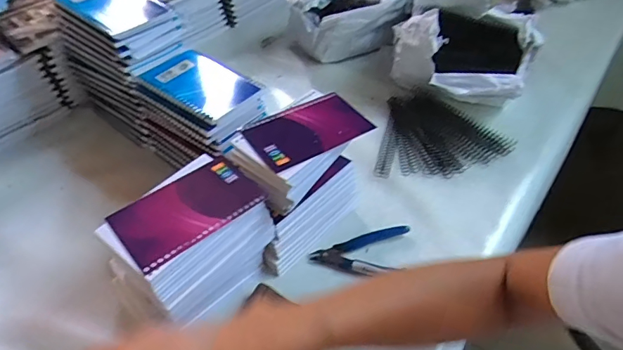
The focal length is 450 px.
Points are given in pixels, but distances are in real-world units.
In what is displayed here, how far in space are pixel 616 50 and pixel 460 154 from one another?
740 millimetres

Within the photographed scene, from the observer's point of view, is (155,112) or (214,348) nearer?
(214,348)

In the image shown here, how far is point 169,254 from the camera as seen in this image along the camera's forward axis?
1.256 feet

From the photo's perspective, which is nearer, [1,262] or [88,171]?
[1,262]

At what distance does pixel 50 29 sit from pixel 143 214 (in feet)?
1.134

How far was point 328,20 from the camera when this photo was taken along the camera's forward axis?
71.3 centimetres

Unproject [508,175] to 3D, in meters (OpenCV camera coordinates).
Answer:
(0.265, 0.000, 0.603)

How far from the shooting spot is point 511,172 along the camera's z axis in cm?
60.9

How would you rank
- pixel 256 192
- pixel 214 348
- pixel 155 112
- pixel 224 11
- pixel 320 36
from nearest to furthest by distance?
pixel 214 348, pixel 256 192, pixel 155 112, pixel 320 36, pixel 224 11

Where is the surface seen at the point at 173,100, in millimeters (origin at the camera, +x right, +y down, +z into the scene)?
(-160, -86, 517)

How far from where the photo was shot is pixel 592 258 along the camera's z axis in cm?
29.9

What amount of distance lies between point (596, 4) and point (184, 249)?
107.7 cm

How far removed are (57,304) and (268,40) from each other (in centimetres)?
55.4

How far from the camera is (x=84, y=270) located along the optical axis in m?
0.464

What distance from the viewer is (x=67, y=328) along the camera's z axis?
426 millimetres

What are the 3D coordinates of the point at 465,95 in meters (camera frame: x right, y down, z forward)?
(0.220, -0.113, 0.640)

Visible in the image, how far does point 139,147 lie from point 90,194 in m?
0.095

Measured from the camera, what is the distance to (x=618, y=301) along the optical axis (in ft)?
0.928

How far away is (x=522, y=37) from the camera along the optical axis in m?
0.660

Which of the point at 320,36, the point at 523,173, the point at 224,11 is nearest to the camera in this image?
the point at 523,173

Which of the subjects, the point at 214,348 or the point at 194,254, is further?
the point at 194,254

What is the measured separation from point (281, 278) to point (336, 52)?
0.425 metres

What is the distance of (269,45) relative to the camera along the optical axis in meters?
0.814
